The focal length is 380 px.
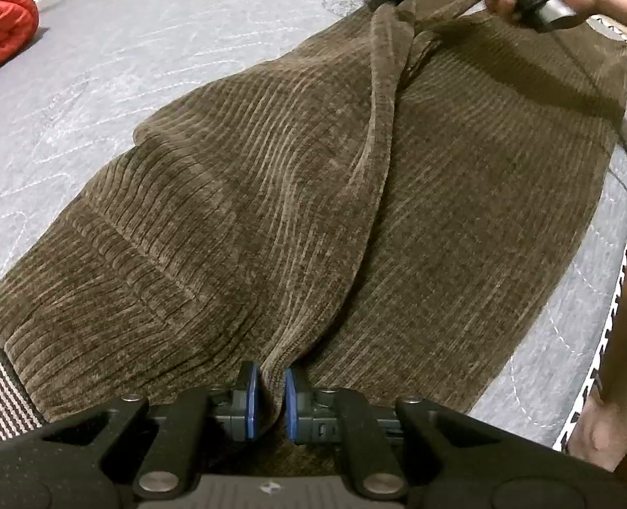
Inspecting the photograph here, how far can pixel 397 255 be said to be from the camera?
0.676ft

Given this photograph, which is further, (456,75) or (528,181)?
(456,75)

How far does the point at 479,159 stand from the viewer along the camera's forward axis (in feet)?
0.82

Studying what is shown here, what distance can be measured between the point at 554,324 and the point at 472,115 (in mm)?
172

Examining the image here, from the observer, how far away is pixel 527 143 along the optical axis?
0.27 meters

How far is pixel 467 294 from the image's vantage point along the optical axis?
0.20 meters

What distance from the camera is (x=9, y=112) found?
400 millimetres

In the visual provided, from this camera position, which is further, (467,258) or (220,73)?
(220,73)

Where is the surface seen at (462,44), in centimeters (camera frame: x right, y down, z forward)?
(16.5, -23.0, 34.6)

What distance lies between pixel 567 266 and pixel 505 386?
10.5 centimetres

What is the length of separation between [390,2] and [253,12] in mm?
239

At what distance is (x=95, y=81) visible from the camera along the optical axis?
0.40m

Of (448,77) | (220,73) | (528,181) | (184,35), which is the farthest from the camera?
(184,35)

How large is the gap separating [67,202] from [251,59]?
254 mm

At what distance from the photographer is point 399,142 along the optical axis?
0.829 ft

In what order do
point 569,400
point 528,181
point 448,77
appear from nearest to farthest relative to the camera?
1. point 569,400
2. point 528,181
3. point 448,77

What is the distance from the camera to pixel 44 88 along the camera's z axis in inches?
16.59

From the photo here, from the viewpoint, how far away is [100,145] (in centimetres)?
31.7

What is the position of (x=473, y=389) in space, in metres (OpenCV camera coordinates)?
(0.080, 0.065, 0.168)

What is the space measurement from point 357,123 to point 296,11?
0.36 m

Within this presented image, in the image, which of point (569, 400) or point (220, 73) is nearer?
point (569, 400)

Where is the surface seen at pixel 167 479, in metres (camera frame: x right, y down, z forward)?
(-0.026, 0.040, 0.056)

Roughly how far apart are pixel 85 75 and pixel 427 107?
448mm
